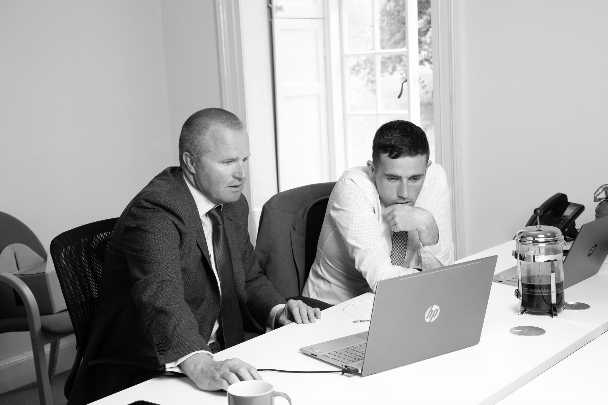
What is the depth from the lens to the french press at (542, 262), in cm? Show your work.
Edge pixels: (539, 207), (538, 312)
Real span across the view ~ 26.7 cm
Span in the image = sqrt((539 - 538)**2 + (312 - 207)**2) = 105 px
Focal length ~ 1320 px
Depth = focal length * real span / span in the image = 1320 * 26.7 / 105 = 335.7 cm
